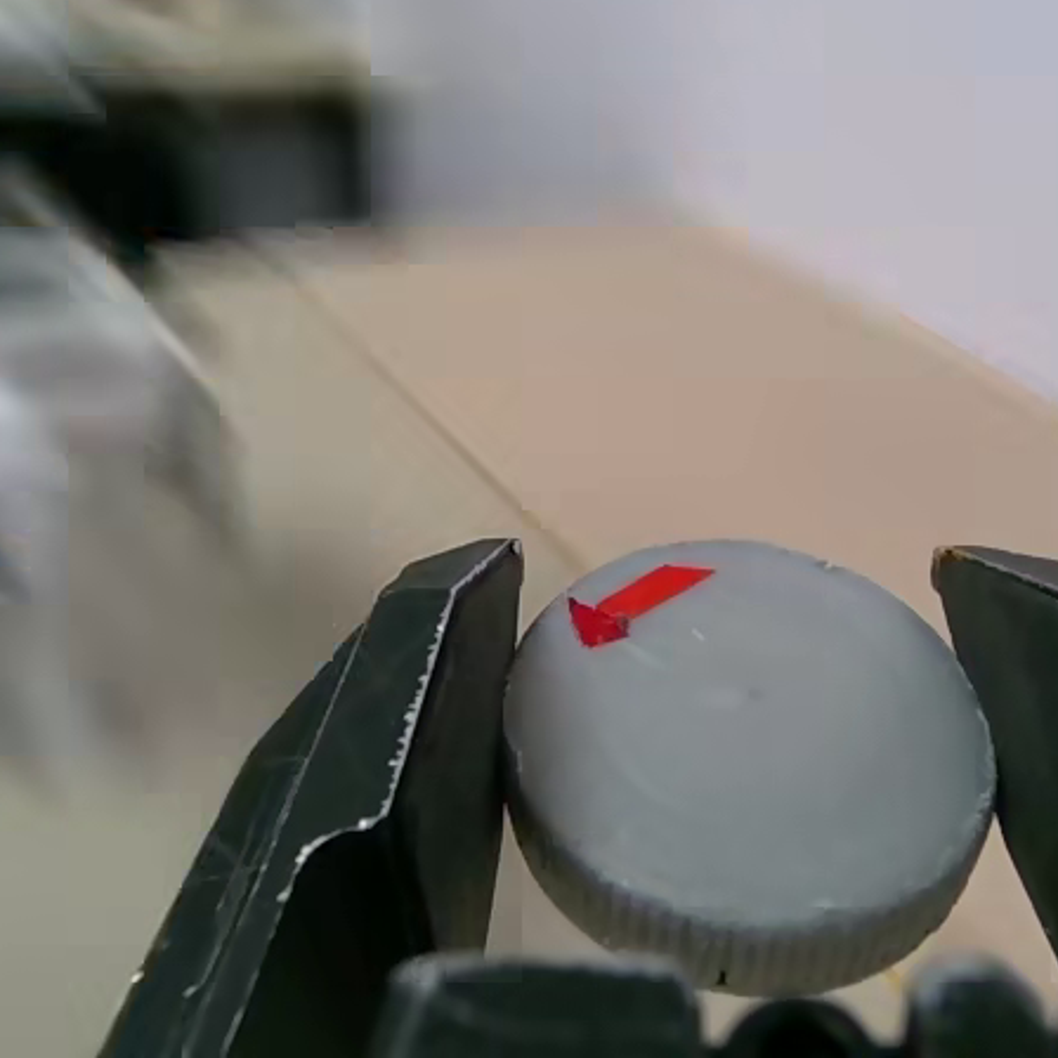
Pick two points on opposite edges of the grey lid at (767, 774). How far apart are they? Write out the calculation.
Physical size ≈ 4.3 cm
Edges: (512, 676), (977, 855)
Apparent size = sqrt((977 - 512)^2 + (855 - 676)^2) = 498 px
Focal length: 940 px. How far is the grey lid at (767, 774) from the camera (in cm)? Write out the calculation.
Depth = focal length * physical size / apparent size = 940 * 4.3 / 498 = 8.1 cm
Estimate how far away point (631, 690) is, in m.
0.085
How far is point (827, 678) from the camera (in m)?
0.088
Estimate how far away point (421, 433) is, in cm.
48.9
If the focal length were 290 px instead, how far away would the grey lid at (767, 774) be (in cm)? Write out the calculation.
Depth = focal length * physical size / apparent size = 290 * 4.3 / 498 = 2.5 cm
